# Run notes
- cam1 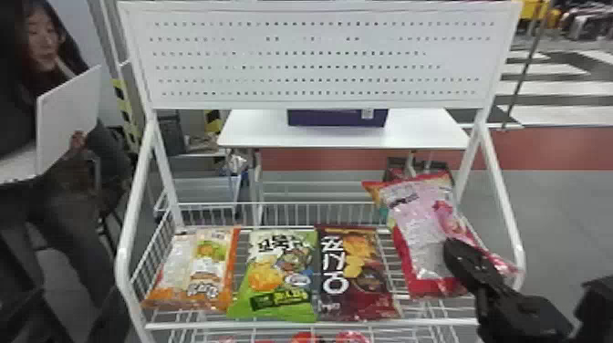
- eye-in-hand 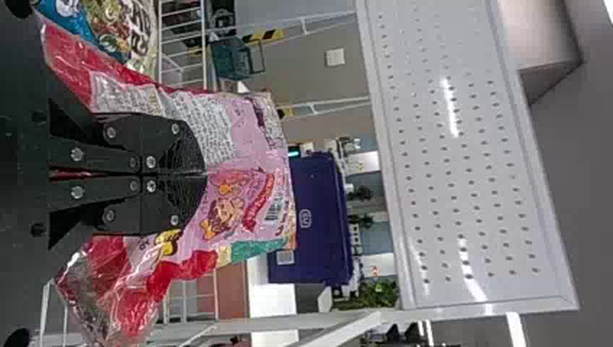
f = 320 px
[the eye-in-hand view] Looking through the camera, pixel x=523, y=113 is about 0.4 meters away.
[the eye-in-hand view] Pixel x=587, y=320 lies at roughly 2.2 meters from the camera.
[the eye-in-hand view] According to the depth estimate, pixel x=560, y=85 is 2.2 meters from the camera.
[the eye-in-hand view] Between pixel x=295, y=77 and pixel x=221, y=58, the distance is 0.6 meters.
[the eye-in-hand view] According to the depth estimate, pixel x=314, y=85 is 2.3 meters from the camera.
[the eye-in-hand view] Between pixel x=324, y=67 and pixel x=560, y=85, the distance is 1.7 meters.
